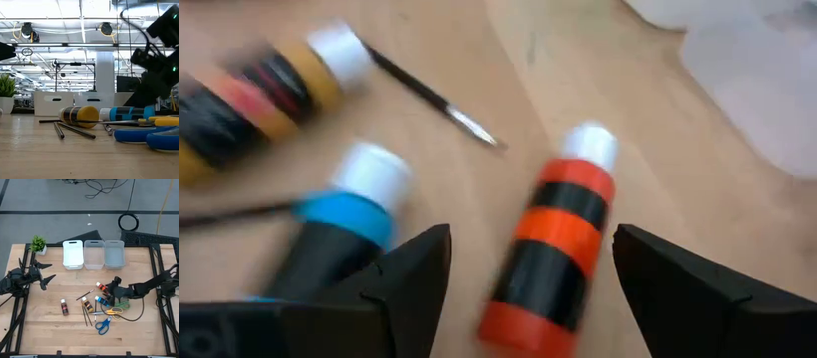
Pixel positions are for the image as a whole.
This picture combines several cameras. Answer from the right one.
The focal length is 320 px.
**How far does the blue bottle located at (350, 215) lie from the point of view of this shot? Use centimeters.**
The camera is 10.5cm from the blue bottle located at (350, 215).

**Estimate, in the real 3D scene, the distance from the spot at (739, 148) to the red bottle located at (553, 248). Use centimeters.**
Best guess: 14.9cm.

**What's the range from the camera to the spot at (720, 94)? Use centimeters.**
I'd say 19.4cm.

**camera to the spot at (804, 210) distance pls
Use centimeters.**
I'd say 16.7cm.

